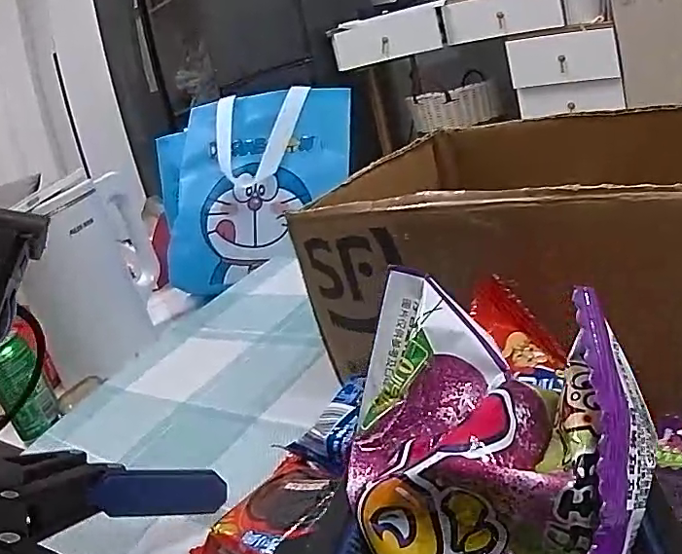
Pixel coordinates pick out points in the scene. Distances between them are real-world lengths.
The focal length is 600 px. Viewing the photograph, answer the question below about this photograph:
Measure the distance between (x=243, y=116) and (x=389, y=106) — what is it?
1.982m

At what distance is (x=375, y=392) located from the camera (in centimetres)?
12.1

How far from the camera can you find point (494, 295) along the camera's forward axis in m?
0.212

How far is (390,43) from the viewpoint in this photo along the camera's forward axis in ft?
7.500

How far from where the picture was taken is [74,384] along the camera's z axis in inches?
26.92

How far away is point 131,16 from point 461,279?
3697 millimetres

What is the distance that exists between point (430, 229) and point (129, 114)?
3.782 metres

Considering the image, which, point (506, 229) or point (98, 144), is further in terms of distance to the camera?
point (98, 144)

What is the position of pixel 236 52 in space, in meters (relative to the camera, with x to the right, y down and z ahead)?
(-0.566, -1.110, 2.820)

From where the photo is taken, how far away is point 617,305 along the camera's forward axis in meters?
0.189

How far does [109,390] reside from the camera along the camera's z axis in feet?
1.365

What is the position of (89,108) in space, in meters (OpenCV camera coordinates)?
(-1.673, -1.083, 3.517)

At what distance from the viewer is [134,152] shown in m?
3.684

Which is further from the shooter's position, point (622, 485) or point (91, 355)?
point (91, 355)

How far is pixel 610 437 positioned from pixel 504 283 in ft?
0.424

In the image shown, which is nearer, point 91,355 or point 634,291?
point 634,291

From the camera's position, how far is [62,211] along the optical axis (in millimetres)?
634

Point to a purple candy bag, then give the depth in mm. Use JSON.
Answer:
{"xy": [490, 501], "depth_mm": 96}
